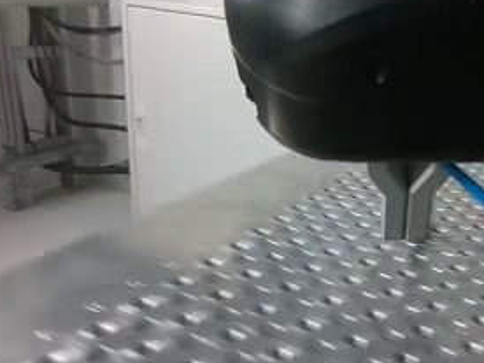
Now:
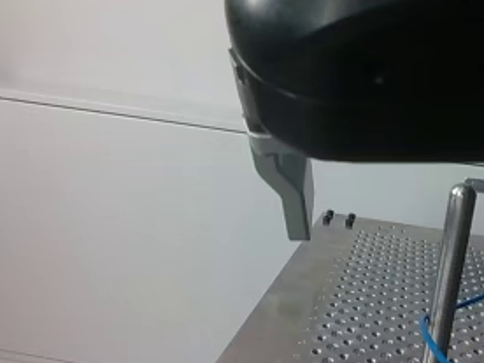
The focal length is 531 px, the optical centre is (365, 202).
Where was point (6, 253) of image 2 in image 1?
[171, 150]
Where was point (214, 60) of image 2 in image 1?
out of view
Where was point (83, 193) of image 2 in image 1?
[232, 98]
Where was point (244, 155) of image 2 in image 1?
hidden
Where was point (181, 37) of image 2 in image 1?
out of view
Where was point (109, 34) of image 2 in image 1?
out of view
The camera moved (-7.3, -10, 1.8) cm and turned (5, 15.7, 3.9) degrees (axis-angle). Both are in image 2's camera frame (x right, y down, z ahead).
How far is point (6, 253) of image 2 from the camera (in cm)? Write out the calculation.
Same point in image 1: (171, 150)
Lens distortion: small
With the camera's turn undone = (171, 150) rotated by (-5, -15.7, -3.9) degrees = (-18, 213)
Parallax in y = 213 - 253 = -40 px
Pixels from centre = 213 - 202 = 11 px
Depth = (focal length * move down - pixels from centre * move ahead) / parallax = (531 * (-10) - 11 * 1.8) / (-40) = (-5310 - 19.8) / (-40) = -5329.8 / (-40) = 133.2 cm
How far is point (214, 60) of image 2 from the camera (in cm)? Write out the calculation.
Same point in image 1: out of view, so can't triangulate
Estimated depth ≈ 140.0 cm
